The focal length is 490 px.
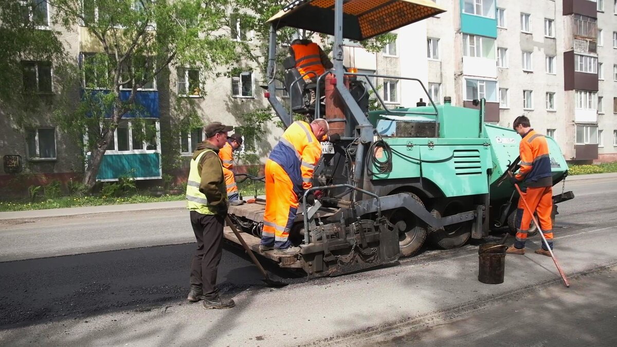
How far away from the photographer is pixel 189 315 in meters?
4.55

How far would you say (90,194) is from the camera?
19.8 metres

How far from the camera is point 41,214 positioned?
14.6 m

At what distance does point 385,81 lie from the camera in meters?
28.3

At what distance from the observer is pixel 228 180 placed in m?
7.93

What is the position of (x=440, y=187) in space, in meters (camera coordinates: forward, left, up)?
(6.55, -1.76, -0.19)

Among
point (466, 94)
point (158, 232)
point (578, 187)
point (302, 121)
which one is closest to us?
point (302, 121)

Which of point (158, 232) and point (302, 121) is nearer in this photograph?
point (302, 121)

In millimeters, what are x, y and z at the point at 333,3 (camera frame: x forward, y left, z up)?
(6641, -338, 2307)

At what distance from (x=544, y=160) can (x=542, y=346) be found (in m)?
3.43

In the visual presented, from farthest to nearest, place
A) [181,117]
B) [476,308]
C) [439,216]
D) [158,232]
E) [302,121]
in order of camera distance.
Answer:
[181,117] → [158,232] → [439,216] → [302,121] → [476,308]

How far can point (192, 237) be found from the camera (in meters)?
8.88

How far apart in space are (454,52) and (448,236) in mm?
26567

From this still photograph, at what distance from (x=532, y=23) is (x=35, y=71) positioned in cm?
3230

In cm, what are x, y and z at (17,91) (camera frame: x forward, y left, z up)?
(1828, 1085, 305)

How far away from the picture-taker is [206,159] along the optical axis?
4.76 meters

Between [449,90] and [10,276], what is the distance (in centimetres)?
2882

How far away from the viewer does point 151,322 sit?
4.39m

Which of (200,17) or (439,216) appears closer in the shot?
(439,216)

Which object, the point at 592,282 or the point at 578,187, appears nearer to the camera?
the point at 592,282

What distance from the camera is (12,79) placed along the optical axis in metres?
17.7

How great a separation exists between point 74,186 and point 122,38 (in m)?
6.41

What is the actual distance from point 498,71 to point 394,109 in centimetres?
2944
